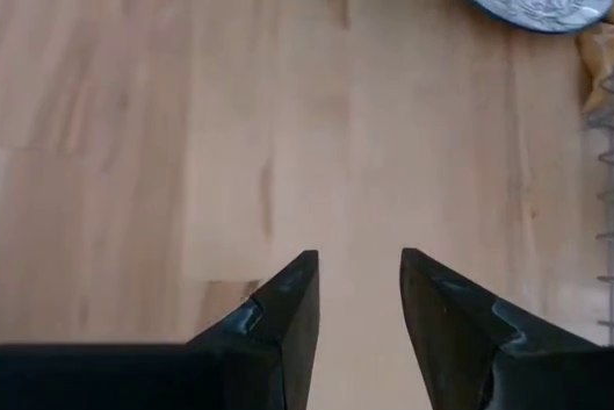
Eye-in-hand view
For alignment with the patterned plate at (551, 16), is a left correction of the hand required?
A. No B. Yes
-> A
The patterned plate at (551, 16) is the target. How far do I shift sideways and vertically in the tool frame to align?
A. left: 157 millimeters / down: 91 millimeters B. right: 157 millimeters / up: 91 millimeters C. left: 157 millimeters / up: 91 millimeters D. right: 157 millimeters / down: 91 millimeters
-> B
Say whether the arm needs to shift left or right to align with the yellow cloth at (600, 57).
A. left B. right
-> B
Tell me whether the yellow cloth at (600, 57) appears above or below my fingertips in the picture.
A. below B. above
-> B
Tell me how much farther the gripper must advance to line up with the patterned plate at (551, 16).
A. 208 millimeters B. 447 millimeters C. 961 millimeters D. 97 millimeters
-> A
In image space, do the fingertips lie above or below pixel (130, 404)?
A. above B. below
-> A
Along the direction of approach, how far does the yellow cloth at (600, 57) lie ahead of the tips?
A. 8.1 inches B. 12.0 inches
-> A
